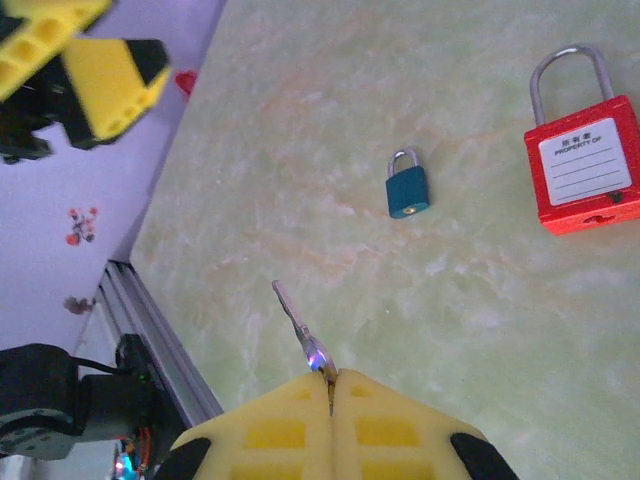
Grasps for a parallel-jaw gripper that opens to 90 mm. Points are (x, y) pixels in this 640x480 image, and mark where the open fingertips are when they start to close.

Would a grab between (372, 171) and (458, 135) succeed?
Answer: No

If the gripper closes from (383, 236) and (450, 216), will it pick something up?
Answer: No

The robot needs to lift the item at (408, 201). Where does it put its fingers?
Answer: [[380, 207], [445, 181]]

